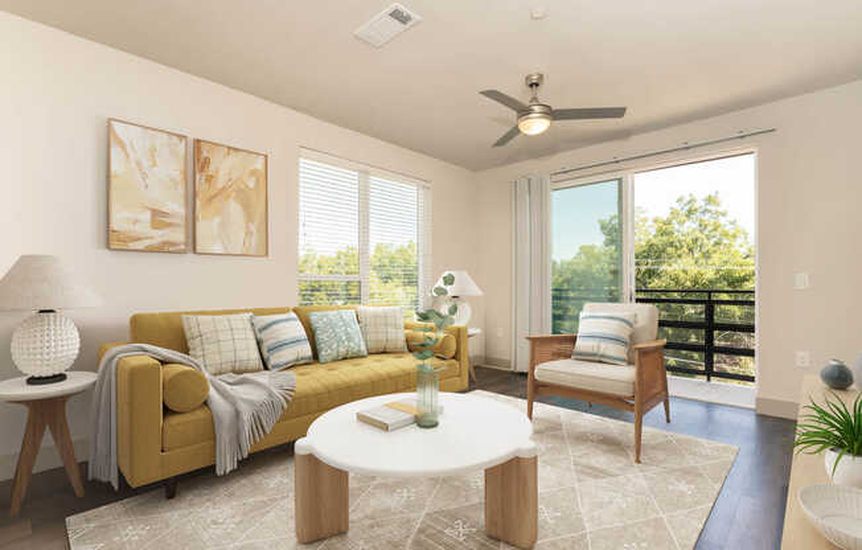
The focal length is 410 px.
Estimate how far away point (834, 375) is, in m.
2.102
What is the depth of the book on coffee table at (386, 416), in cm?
177.2
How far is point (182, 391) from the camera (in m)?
2.006
